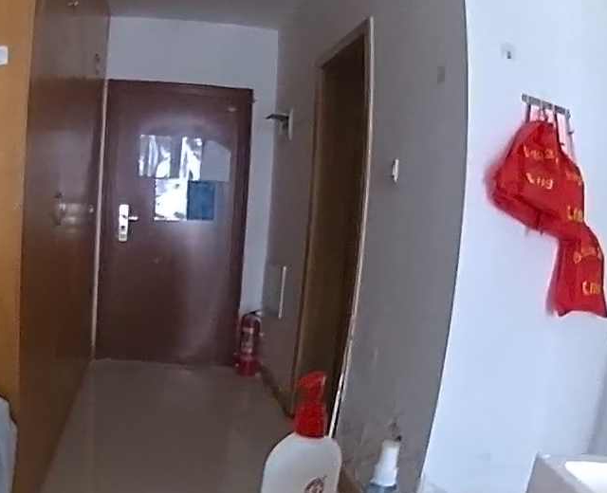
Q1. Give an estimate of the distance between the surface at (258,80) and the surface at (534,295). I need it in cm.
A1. 291.8 centimetres

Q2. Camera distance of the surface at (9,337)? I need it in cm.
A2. 150.0 centimetres

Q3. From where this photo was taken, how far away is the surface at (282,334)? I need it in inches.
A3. 142.2 inches

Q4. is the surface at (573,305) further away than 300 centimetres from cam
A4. nope

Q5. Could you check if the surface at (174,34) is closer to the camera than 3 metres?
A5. nope

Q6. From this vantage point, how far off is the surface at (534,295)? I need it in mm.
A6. 1817 millimetres

